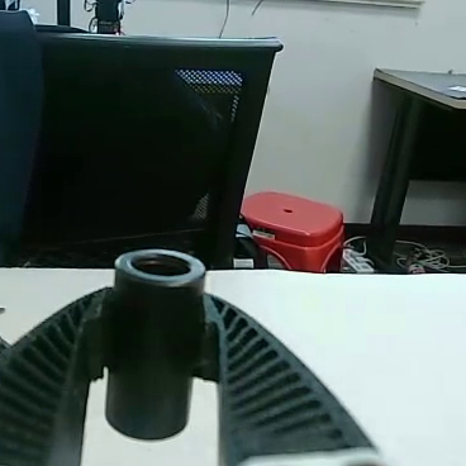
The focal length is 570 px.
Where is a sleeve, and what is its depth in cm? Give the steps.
Position in the image: (155, 346)
Edge pixels: (149, 440), (161, 250)
Size in the image = √((161 − 149)² + (440 − 250)²) = 190 px
Actual size ≈ 4.4 cm
Distance = focal length × actual size / size in the image = 570 × 4.4 / 190 = 13.2 cm
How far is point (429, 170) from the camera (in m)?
2.431
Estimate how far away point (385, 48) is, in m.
2.507
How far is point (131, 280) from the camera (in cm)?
12.4
